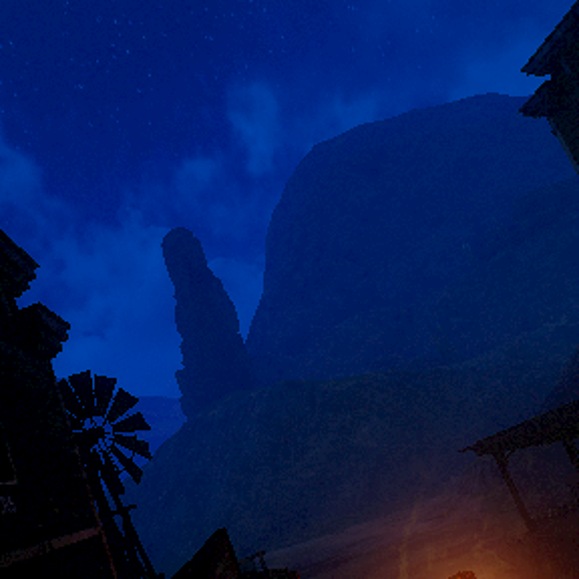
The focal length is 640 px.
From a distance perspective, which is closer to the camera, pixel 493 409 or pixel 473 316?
pixel 493 409

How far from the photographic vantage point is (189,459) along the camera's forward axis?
2743 inches

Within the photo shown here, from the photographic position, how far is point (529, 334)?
71.4 meters

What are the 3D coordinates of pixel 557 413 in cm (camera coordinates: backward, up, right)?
(-1873, -344, 703)

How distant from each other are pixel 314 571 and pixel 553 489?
1158cm

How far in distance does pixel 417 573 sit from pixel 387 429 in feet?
92.9

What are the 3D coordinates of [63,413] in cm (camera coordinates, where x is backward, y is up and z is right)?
(-871, -179, -326)

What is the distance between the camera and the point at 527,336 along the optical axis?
69.9 metres

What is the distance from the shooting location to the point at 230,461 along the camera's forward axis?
6074cm

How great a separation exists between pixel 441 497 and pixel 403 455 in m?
9.14

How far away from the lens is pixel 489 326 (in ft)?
261

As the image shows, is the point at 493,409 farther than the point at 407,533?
Yes

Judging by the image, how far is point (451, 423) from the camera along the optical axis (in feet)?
169

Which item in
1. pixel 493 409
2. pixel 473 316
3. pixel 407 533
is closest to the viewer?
pixel 407 533

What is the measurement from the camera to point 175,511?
63325 millimetres

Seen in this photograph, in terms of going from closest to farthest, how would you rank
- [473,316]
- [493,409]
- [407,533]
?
[407,533] → [493,409] → [473,316]

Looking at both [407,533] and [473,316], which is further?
[473,316]

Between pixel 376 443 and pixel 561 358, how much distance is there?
20254 mm

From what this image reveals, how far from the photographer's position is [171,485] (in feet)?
226

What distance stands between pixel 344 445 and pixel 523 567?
32794mm

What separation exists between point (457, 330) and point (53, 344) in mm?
79042

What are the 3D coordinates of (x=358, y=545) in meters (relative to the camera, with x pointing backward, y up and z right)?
(-33.85, -13.49, 3.40)

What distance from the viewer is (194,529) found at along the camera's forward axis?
5966 centimetres
